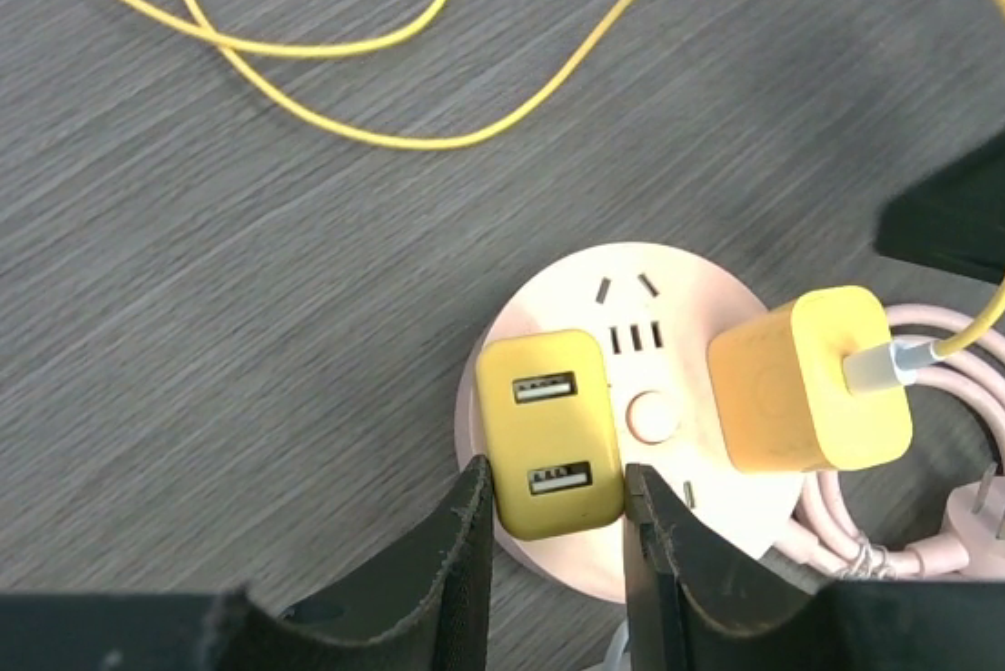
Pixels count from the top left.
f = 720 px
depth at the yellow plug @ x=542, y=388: 5.4 inches
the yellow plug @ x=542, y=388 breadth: 1.0 inches
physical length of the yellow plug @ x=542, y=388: 1.5 inches
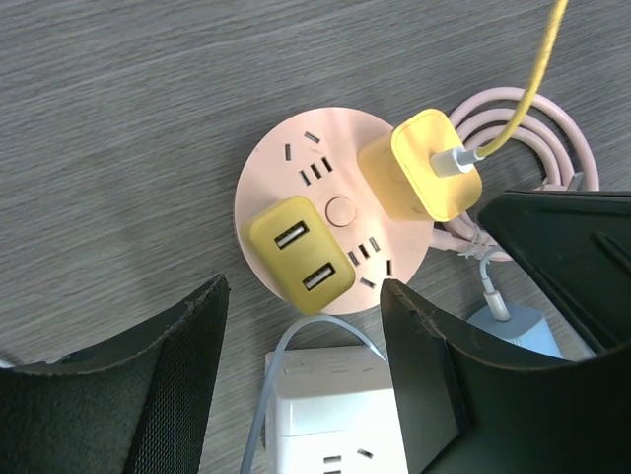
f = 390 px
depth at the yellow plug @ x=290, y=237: 5.9 inches
